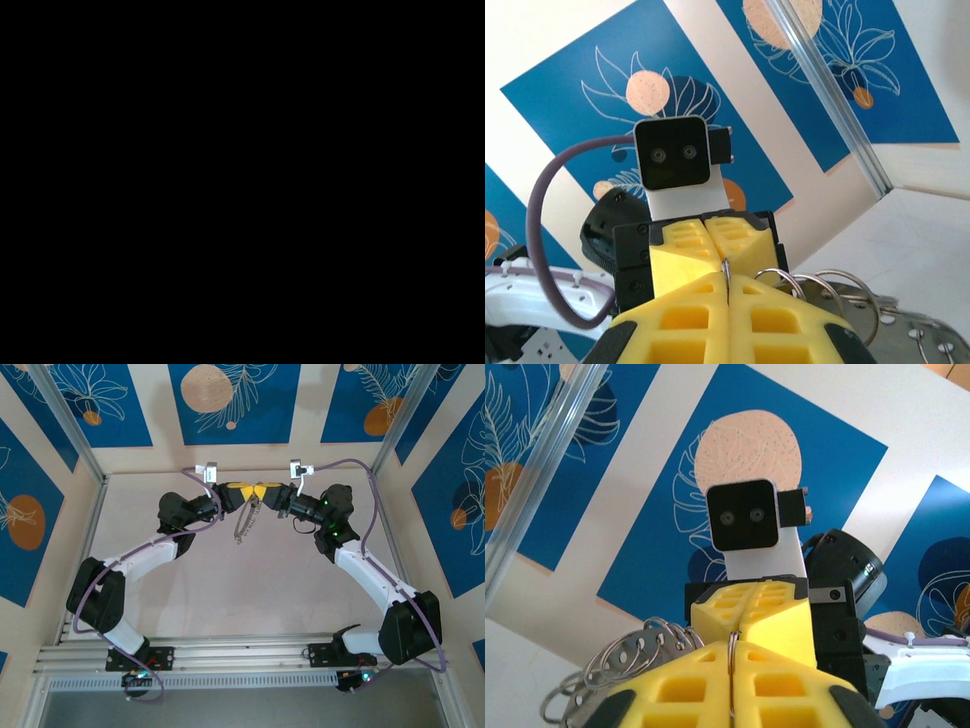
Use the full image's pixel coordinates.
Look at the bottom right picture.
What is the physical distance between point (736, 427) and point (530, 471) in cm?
45.7

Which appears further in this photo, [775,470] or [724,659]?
[775,470]

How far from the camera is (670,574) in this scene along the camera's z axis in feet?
2.225

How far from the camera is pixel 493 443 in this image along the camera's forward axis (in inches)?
20.79

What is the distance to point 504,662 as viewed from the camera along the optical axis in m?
0.540

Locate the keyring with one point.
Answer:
(608, 647)

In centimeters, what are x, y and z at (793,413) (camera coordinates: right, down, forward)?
(14.4, -29.1, 65.0)

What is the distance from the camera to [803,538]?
67.0cm

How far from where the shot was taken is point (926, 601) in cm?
67.7

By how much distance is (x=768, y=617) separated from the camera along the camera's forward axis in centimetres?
10.0

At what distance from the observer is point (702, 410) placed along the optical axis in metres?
0.652

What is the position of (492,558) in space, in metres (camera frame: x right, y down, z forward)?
(-0.523, 0.029, 0.654)

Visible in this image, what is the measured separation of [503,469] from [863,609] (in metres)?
0.676

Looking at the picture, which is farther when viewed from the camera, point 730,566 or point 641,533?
point 641,533

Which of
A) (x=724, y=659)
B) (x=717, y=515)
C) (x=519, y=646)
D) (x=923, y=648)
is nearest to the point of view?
(x=724, y=659)

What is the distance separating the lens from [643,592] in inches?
26.84

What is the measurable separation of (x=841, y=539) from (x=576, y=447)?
63.7 centimetres

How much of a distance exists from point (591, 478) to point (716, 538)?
23.08 inches
